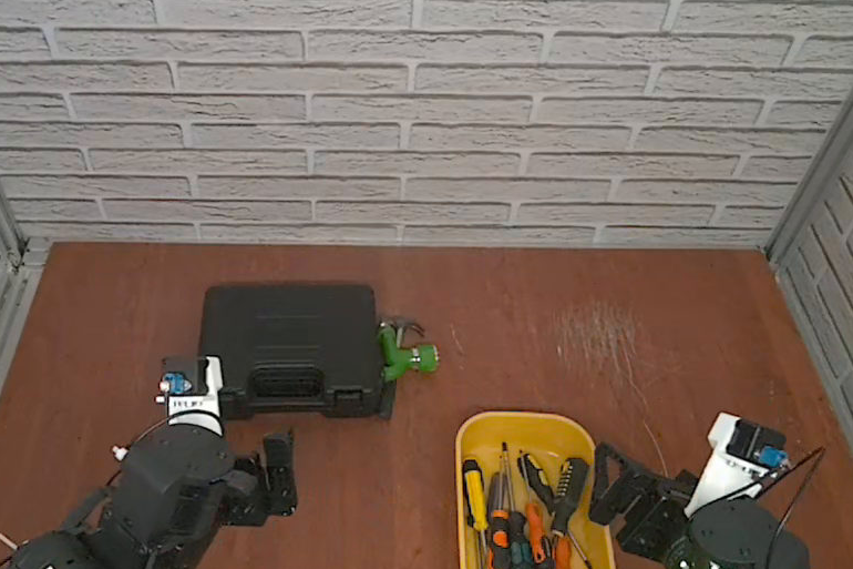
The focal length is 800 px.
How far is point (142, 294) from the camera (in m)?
1.171
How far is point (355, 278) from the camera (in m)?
1.206
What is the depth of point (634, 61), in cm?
102.8
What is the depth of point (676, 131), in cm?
111.3
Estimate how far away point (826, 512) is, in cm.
95.8
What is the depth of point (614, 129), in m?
1.110
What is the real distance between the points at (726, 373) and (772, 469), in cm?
52.2
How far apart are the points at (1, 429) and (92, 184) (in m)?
0.380
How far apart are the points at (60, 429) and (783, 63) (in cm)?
104.1
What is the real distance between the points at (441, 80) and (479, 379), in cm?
39.9
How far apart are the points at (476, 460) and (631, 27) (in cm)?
56.8
